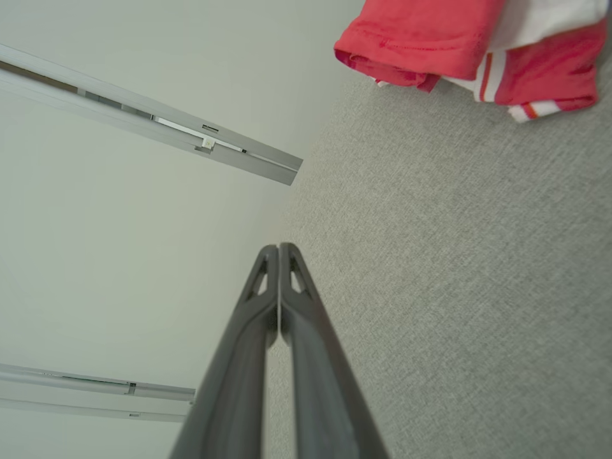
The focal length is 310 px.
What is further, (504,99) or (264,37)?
(264,37)

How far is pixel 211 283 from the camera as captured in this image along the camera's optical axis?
0.927 meters

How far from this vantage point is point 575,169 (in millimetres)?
139

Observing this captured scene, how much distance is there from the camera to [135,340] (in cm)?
101.2

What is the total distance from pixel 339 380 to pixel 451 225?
0.478ft

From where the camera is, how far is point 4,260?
754 mm

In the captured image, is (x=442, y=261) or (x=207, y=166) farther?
(x=207, y=166)

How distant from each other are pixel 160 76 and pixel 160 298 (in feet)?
2.083

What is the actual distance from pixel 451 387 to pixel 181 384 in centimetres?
129.8

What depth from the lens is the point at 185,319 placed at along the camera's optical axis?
0.995 metres

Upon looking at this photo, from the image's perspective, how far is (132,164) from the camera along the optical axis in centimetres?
68.3

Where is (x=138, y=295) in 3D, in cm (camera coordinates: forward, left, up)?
(90.3, 50.9, -20.2)

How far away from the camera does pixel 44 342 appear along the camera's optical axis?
3.105 ft

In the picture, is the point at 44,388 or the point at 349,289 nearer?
the point at 349,289

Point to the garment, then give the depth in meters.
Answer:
[433,39], 0.166 meters

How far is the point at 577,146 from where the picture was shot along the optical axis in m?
0.141

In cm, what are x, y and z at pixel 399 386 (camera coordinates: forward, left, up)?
(18.5, -5.2, -8.9)

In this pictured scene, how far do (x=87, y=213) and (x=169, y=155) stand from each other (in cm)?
27.2
